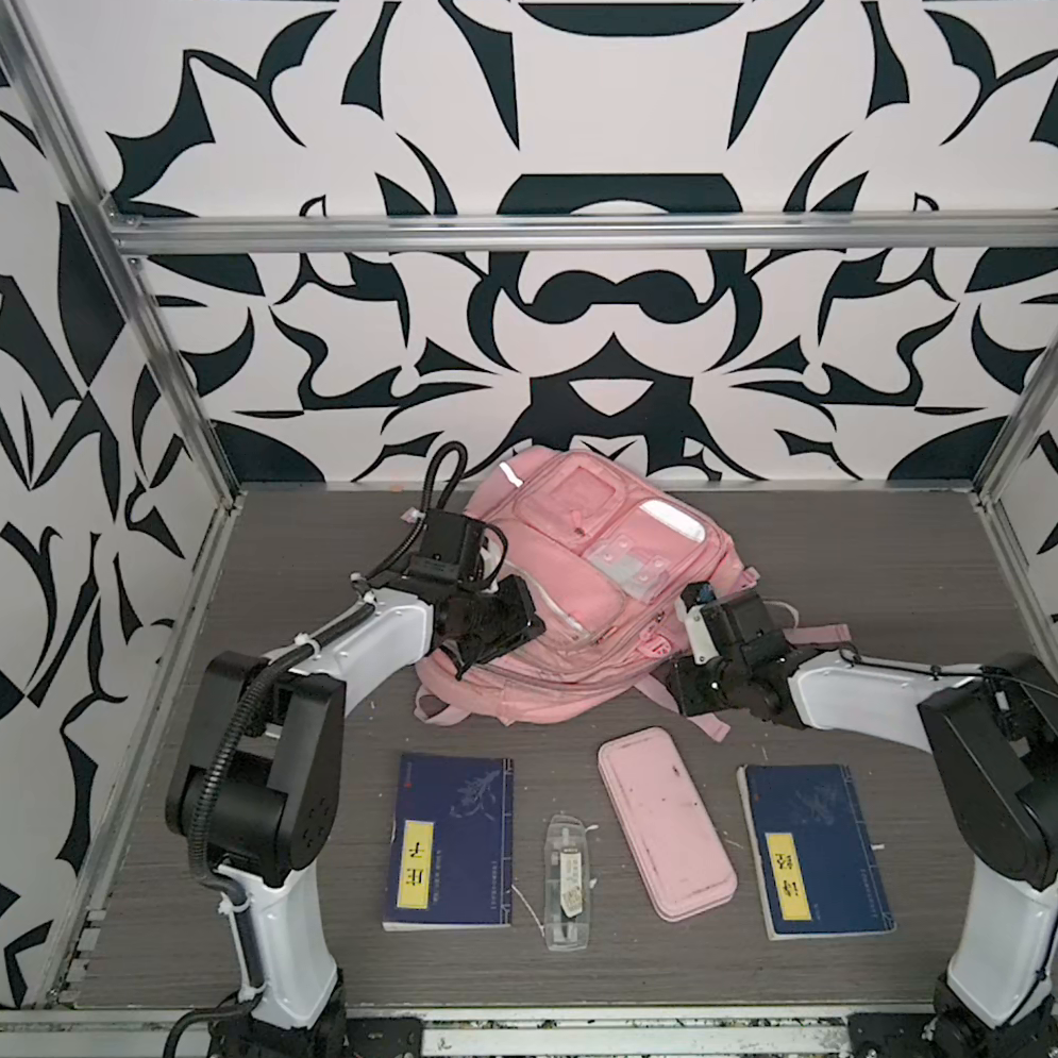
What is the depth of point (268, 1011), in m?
0.63
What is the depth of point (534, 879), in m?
0.87
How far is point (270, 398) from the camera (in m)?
1.16
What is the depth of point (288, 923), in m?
0.56
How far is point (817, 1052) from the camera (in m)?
0.77
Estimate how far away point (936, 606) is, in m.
1.11
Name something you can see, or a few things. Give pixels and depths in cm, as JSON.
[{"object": "pink pencil case", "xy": [687, 873], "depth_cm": 84.4}, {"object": "clear plastic packet", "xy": [566, 835], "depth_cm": 88.6}]
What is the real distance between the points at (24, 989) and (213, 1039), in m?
0.24
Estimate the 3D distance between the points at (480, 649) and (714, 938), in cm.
38.8
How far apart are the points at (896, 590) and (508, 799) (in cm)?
61.0
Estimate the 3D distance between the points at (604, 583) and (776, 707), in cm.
35.8
